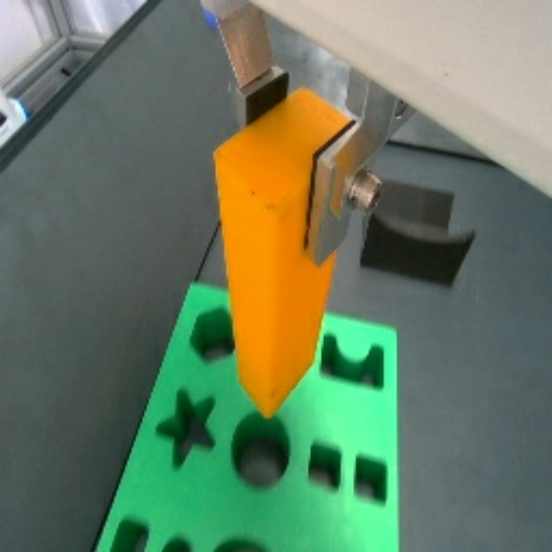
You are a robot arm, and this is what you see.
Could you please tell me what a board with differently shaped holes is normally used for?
It is normally used for fitting matching shaped pieces into its holes.
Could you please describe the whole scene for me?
A metal gripper is holding an orange block with a pointed lower end above a green board with variously shaped holes. The board rests on a dark grey surface, and a dark piece with a curved edge lies behind the gripper. Part of a metal frame shows at the upper left.
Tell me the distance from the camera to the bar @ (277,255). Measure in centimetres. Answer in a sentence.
By my estimate, the bar @ (277,255) is 13.2 centimeters from the camera.
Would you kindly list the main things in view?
In view are a metal gripper, an orange block, a green board with shaped holes, a dark piece with a curved edge and a dark grey surface.
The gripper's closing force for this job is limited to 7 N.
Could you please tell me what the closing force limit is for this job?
The limit is 7 N.
